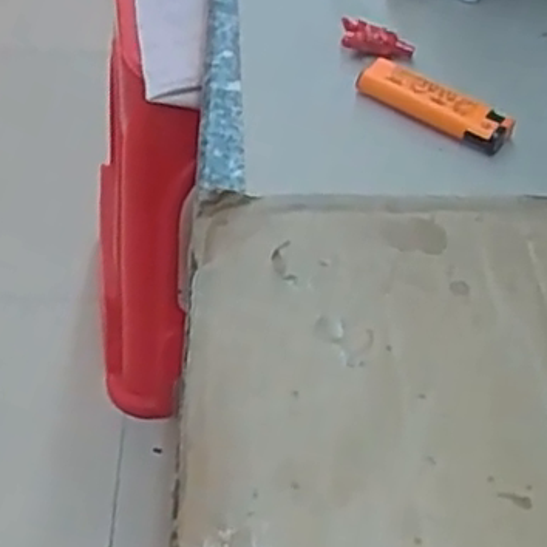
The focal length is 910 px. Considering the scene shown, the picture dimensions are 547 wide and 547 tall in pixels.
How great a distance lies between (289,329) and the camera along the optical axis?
1.169 feet

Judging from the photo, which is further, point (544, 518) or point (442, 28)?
point (442, 28)

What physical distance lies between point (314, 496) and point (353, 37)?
27.2cm

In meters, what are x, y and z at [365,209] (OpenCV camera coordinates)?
(0.041, -0.028, 0.399)

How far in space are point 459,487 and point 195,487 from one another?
9.0 cm

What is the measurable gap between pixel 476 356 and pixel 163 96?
57.8 centimetres

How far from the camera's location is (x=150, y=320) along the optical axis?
1128mm

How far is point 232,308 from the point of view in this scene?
0.363 metres

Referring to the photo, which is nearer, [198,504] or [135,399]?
[198,504]

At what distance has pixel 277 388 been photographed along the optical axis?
0.339 metres

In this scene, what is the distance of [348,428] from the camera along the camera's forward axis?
0.329 meters

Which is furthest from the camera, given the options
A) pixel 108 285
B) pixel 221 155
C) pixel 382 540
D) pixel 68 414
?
pixel 68 414

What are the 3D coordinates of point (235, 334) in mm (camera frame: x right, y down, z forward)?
(-15, 24, 355)

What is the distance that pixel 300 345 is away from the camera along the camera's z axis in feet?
1.156

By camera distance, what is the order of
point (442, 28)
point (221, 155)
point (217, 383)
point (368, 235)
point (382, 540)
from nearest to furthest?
point (382, 540) < point (217, 383) < point (368, 235) < point (221, 155) < point (442, 28)

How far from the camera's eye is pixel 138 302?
112.5 centimetres

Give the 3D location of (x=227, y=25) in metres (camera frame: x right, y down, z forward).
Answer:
(-0.026, -0.141, 0.508)

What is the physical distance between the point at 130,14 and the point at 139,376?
456mm

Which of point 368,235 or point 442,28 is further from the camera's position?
point 442,28

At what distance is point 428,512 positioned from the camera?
12.20 inches

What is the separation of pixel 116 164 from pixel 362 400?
74.4 centimetres

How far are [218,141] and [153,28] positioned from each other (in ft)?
1.870

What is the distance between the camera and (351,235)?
15.32 inches
